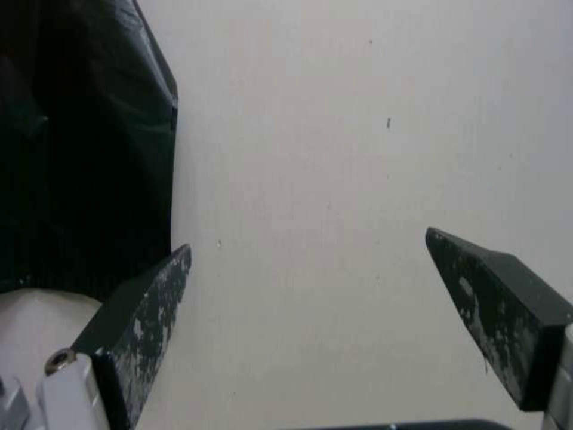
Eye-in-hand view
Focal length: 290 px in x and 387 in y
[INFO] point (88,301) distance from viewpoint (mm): 395
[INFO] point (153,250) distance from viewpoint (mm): 348
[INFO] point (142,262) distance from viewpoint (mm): 354
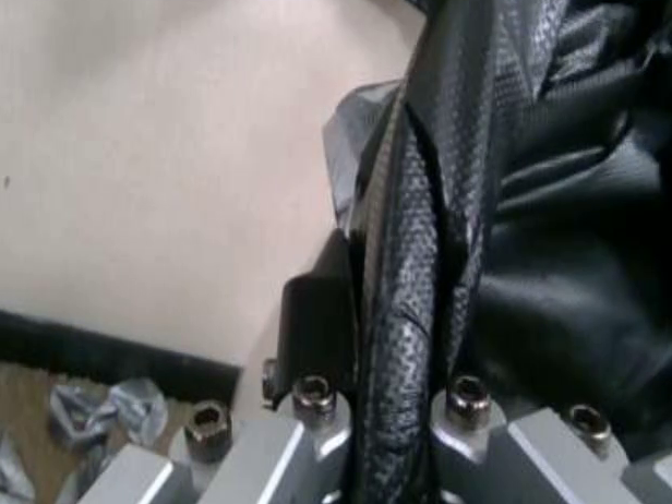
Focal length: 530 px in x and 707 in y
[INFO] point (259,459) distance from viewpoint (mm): 82
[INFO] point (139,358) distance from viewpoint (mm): 514
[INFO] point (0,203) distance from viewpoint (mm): 389
